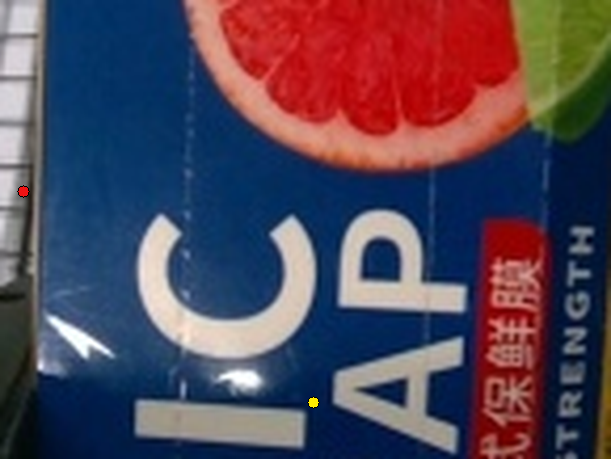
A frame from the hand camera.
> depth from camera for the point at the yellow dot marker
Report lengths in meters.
0.065 m.
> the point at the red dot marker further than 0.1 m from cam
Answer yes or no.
Yes.
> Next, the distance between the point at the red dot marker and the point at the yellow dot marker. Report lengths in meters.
0.221 m.
